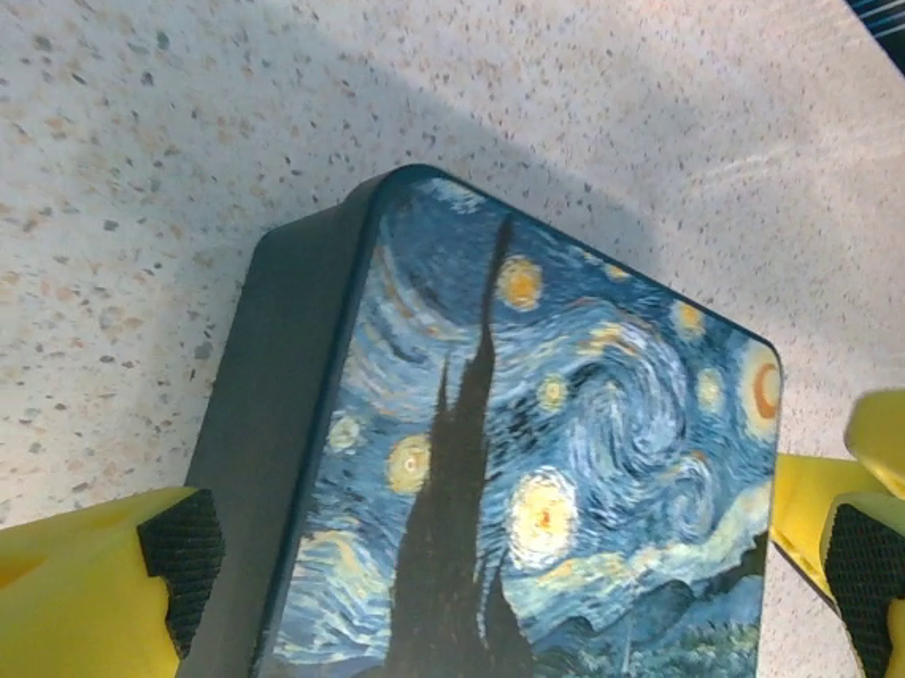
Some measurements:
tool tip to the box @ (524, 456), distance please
0.048 meters
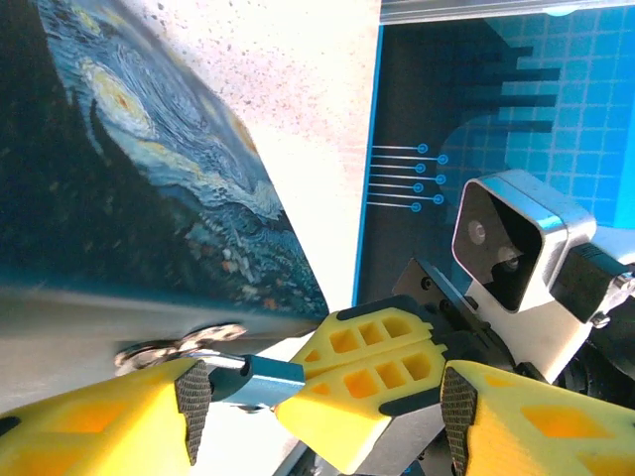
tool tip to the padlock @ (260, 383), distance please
0.041 meters
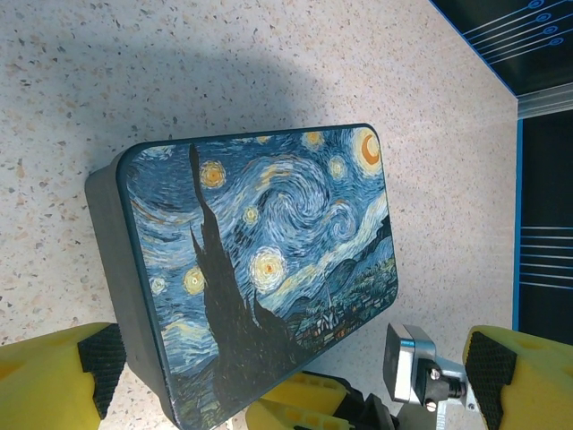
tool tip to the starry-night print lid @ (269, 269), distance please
0.085 meters
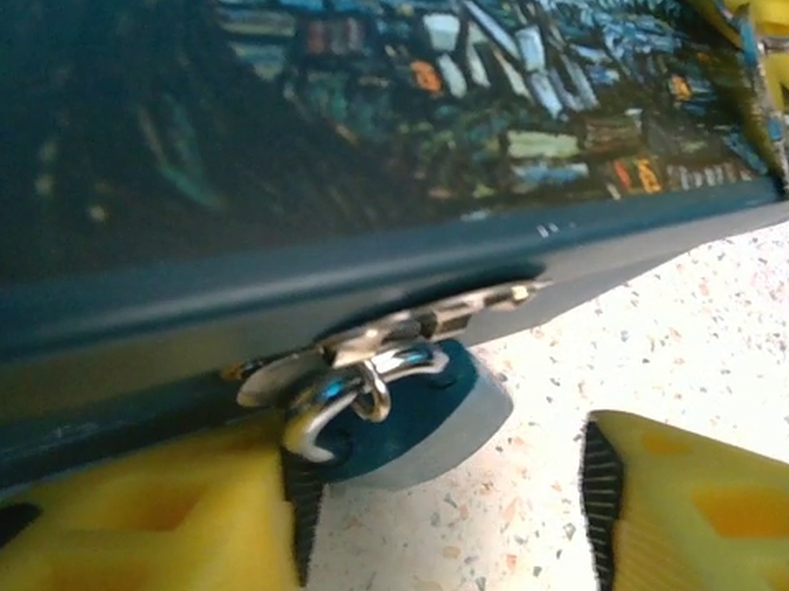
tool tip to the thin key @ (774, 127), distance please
0.060 meters
